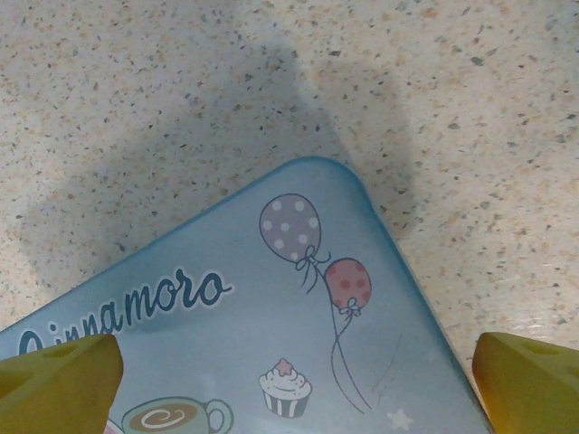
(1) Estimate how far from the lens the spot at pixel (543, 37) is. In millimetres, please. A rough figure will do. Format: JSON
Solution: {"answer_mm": 135}
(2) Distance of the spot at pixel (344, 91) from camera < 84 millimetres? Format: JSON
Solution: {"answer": false}
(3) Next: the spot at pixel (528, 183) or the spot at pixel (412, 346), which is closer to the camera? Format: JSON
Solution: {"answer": "spot at pixel (412, 346)"}
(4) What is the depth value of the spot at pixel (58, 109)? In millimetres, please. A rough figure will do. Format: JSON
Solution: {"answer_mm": 190}
